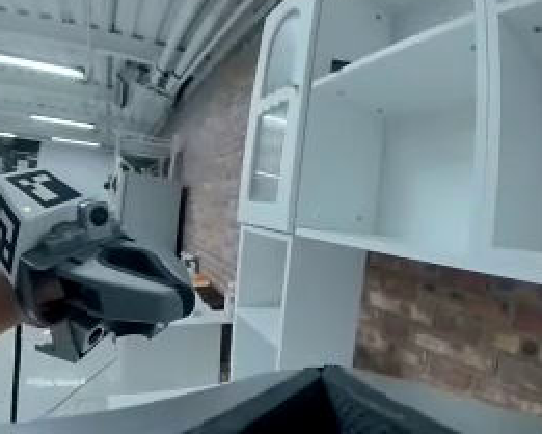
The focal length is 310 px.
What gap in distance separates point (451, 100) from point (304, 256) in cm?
46.8

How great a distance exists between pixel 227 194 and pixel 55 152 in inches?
165.30

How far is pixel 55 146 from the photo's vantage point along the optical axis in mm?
4597

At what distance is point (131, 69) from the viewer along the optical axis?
359.7 cm

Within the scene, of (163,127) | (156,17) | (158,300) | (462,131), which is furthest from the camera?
(163,127)

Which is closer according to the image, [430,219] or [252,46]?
[430,219]

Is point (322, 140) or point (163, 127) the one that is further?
point (163, 127)

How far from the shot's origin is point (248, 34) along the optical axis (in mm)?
2045

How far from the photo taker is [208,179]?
240.4cm

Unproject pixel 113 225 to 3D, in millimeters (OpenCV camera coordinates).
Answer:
(-144, 8, 279)

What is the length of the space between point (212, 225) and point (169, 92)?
6.576ft

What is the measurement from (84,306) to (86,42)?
12.010 feet

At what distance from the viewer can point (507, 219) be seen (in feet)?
1.00

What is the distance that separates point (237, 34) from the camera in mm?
2142

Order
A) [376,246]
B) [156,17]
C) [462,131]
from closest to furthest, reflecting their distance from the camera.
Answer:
[376,246] < [462,131] < [156,17]

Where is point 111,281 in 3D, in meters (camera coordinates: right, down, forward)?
(-0.113, 0.045, 0.212)

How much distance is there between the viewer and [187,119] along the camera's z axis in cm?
331.7

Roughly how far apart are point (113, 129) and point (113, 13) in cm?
244.1

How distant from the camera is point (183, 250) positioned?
2.92 meters

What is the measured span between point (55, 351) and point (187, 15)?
2.23 m

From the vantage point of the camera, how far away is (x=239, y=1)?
172.4 cm

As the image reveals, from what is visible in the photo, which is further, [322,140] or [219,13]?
[219,13]

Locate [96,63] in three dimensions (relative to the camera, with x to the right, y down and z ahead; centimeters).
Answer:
(-226.7, -192.0, 360.7)
